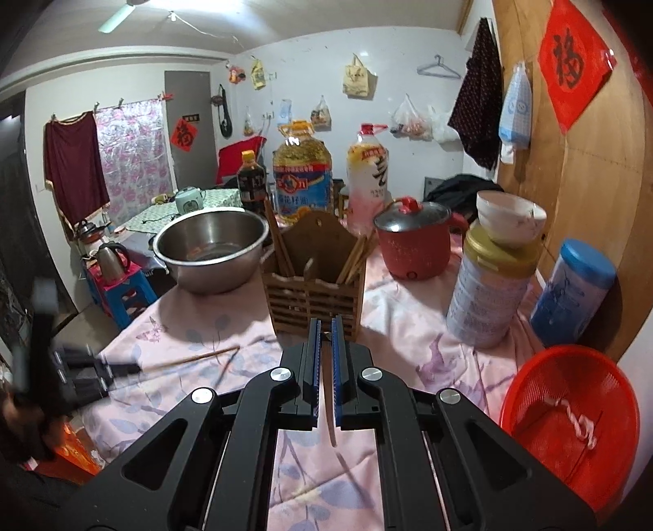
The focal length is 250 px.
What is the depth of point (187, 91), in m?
2.16
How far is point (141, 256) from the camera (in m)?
1.35
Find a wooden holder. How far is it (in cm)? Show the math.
Location: (318, 237)
Edge pixels: (307, 334), (318, 211)
Apparent span = sqrt((318 - 307)^2 + (334 - 211)^2) = 123 px
Real span ≈ 19.1 cm
Depth = focal length * real span / apparent span = 250 * 19.1 / 123 = 38.8 cm
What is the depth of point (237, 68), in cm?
232.6
